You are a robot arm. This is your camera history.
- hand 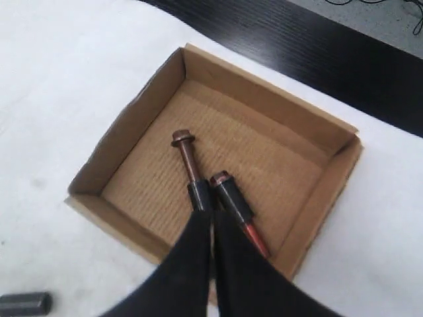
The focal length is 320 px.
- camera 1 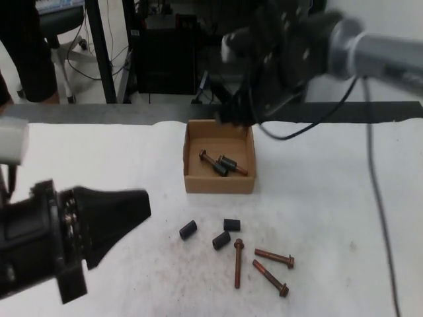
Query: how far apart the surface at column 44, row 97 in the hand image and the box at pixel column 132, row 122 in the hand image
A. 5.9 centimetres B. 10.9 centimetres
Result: B.
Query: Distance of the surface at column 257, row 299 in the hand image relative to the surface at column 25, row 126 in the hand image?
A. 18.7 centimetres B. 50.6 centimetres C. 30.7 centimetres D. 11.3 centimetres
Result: C.
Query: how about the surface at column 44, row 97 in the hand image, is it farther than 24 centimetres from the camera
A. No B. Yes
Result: B.
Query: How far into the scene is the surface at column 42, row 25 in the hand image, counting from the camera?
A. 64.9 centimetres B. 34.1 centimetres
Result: B.
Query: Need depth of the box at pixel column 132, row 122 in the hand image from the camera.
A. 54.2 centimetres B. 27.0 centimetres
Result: B.
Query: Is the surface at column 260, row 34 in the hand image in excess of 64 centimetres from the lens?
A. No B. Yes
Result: A.
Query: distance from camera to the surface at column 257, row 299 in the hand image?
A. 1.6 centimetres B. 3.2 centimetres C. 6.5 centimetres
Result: C.
